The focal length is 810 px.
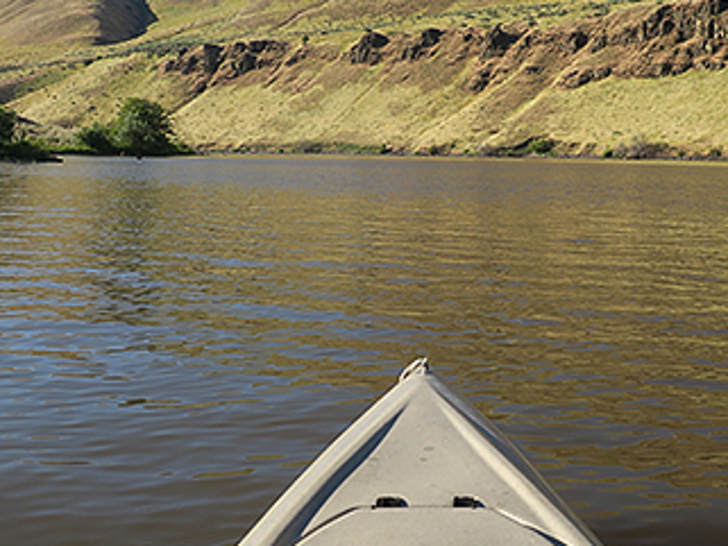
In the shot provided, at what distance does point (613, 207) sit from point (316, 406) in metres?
24.1

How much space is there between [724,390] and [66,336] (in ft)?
24.8

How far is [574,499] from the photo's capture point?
18.4ft

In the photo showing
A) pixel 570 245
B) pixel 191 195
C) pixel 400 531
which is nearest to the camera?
pixel 400 531

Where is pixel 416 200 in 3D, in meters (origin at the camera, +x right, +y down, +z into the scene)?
(2.13, -2.98, 32.98)

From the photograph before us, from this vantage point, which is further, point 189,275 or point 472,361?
point 189,275

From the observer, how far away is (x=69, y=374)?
28.1ft

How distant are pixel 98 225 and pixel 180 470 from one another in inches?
712

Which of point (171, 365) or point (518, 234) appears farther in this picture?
point (518, 234)

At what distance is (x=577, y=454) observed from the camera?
6455 millimetres

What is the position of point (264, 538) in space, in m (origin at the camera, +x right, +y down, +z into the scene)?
(-0.46, 1.20, 3.83)

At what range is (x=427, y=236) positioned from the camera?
21154 millimetres

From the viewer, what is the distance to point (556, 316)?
458 inches

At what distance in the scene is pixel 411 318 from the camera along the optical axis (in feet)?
38.0

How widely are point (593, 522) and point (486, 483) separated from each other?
1190mm

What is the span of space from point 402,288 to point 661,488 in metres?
8.20

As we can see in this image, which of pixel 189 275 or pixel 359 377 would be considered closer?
pixel 359 377

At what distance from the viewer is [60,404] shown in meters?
7.59

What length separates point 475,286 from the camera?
14.1 m

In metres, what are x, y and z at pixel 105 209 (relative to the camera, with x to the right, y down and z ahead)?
(-8.79, -2.18, 27.62)

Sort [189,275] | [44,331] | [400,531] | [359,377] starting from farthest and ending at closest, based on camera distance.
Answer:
1. [189,275]
2. [44,331]
3. [359,377]
4. [400,531]

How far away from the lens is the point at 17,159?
73.9 metres

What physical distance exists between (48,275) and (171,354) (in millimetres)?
6411
